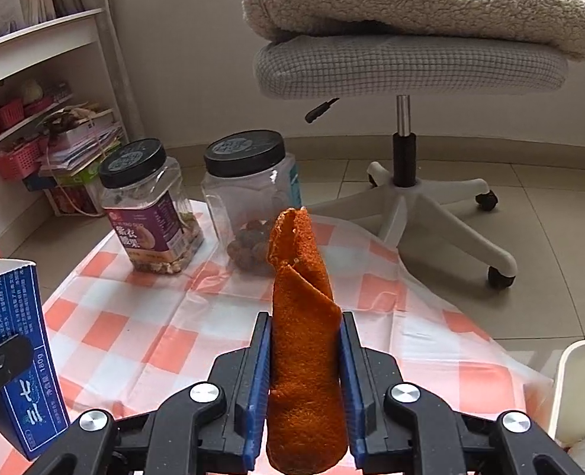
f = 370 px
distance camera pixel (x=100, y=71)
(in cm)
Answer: 116.3
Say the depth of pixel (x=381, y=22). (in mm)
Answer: 423
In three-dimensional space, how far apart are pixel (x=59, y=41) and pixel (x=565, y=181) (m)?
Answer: 1.765
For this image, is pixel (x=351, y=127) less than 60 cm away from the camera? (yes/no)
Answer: no
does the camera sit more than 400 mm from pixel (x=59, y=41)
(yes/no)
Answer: yes
